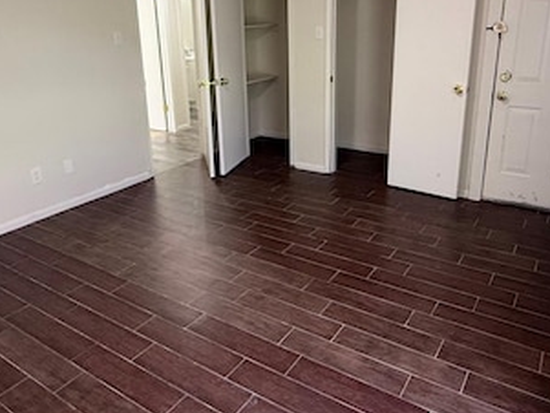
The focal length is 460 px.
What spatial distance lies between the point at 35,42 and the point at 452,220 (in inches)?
131

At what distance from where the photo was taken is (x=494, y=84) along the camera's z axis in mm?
3326

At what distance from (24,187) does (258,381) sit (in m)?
2.49

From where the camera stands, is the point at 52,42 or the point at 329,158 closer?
the point at 52,42

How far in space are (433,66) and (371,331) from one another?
224 centimetres

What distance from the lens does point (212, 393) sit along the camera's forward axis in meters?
1.95

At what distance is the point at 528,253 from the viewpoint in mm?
2899

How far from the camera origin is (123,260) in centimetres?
297

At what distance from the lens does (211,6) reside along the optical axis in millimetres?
3874

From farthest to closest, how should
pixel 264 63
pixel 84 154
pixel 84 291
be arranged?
pixel 264 63, pixel 84 154, pixel 84 291

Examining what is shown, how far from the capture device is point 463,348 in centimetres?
213

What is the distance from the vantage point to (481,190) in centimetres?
367

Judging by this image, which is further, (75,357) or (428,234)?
(428,234)

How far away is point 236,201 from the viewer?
3819 mm

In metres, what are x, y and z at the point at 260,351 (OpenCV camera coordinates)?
(-0.06, 0.64, 2.16)

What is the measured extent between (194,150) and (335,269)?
303cm

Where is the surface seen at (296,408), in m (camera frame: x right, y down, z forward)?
(0.09, 0.76, 1.87)

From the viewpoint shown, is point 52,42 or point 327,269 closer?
point 327,269

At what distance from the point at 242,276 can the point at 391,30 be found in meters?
3.15

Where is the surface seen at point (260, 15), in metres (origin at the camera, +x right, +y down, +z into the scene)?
(-0.17, -2.29, 5.18)

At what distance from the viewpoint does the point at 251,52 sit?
213 inches

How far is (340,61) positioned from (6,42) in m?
3.15

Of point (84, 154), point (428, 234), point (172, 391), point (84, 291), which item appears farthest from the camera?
point (84, 154)
